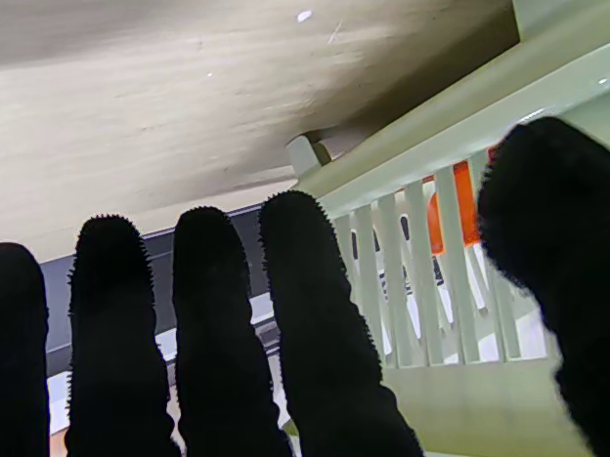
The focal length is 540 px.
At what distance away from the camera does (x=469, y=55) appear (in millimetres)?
343

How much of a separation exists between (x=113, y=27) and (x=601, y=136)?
0.18m

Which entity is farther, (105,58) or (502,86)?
(502,86)

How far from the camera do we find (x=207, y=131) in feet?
0.95

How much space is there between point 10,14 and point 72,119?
76 millimetres

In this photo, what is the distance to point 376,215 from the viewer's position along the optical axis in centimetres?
30.0

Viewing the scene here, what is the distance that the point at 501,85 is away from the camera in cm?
23.5

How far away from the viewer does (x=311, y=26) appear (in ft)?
0.72

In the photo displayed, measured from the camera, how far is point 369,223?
30.4 cm

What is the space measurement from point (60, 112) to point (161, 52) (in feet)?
0.16

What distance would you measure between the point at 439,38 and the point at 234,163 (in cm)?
15.3

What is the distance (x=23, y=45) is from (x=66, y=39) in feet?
0.04

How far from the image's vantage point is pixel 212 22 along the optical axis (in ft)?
0.61

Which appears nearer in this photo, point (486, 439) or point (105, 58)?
point (105, 58)

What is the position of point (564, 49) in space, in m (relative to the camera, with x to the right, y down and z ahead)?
(0.093, -0.065, 0.217)

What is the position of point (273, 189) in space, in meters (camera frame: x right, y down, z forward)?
(-0.032, -0.037, 0.514)

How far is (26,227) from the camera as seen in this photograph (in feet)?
1.07

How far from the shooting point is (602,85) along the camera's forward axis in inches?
8.09

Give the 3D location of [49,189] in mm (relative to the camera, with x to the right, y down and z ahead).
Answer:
(-141, -22, 276)

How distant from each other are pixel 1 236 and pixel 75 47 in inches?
8.37
